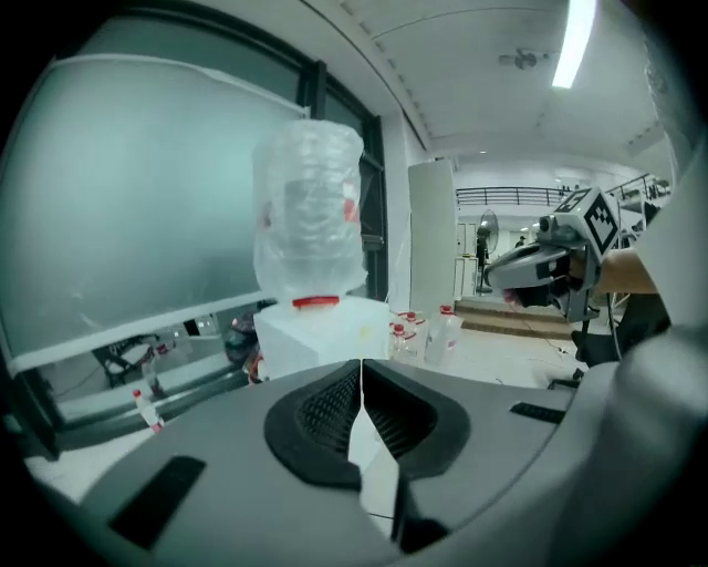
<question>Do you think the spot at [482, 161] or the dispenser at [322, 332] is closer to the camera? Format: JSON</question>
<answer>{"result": "dispenser at [322, 332]"}</answer>
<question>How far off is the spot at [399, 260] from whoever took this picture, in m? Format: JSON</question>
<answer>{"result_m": 1.620}</answer>
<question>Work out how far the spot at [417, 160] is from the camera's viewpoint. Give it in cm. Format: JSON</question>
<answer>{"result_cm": 176.5}</answer>
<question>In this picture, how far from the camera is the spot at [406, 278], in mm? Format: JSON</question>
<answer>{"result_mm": 1620}</answer>
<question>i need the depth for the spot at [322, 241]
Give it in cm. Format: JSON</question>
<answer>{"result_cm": 34.3}</answer>
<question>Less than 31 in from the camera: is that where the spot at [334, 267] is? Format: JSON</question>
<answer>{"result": true}</answer>
